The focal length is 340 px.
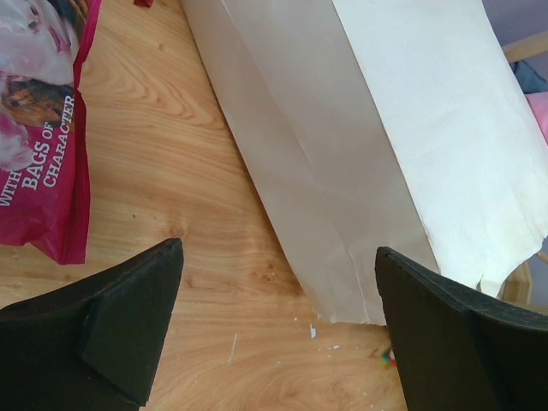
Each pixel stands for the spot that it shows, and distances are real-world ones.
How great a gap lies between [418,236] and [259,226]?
0.136 metres

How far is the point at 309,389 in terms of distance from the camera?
12.39 inches

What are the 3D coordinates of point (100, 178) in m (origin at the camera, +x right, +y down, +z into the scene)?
(-0.110, -0.018, 0.204)

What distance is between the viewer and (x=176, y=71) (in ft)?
0.805

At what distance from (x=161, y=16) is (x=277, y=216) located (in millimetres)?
171

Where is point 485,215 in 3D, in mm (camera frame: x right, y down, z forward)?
(130, 4, 209)

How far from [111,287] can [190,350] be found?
0.548 ft

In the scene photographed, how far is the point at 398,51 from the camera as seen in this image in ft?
0.632

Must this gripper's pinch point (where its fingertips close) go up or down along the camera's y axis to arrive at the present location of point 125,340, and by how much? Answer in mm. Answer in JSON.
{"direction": "down", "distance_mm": 20}

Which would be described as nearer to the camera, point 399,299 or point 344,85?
point 399,299

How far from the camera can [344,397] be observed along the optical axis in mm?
349

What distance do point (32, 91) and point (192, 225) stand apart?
0.126m

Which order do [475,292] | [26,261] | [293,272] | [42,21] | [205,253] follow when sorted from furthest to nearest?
[293,272] > [205,253] > [26,261] > [42,21] > [475,292]

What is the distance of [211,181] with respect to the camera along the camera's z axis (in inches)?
10.19

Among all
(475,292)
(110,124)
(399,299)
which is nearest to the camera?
(475,292)

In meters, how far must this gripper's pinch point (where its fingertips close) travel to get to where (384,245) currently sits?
0.088

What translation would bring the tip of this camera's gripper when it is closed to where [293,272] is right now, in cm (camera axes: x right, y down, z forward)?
(1.4, 4.1, 16.3)

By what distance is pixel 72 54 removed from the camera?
0.167 meters

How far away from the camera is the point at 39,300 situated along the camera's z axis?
0.263 ft

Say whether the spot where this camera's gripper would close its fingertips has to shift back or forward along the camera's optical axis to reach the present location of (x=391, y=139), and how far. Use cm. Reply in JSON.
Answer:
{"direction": "forward", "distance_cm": 3.6}

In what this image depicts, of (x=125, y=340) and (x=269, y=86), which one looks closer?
(x=125, y=340)

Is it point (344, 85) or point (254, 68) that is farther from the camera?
point (254, 68)

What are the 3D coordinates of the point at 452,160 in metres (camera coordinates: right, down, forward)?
(0.105, -0.029, 0.201)

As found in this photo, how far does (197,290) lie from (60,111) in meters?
0.144

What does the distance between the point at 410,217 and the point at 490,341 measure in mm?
130

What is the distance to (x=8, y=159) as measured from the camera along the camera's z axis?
14.6 cm

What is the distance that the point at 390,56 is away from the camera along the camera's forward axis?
0.189 metres
